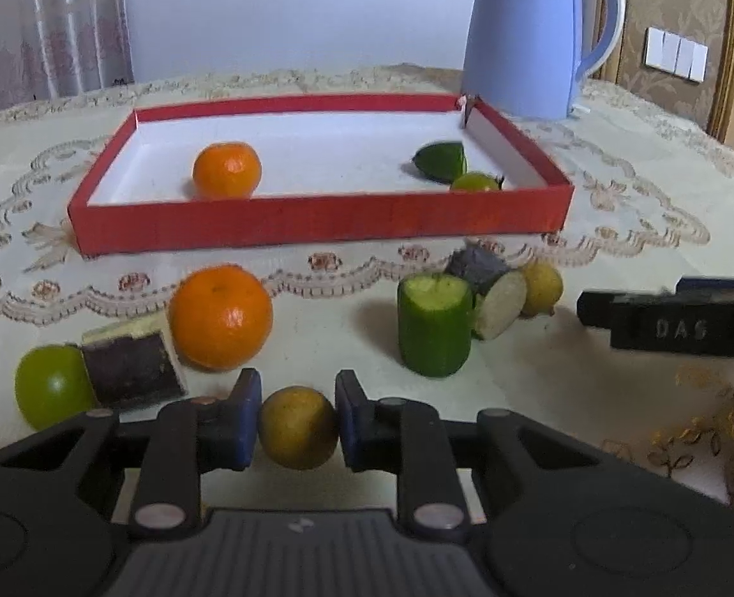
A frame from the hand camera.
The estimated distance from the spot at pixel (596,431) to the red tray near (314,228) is eighteen centimetres.
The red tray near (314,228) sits twenty-six centimetres from the camera.
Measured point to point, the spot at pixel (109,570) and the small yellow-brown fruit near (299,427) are eight centimetres apart.
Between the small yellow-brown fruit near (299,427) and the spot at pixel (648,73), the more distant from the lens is the spot at pixel (648,73).
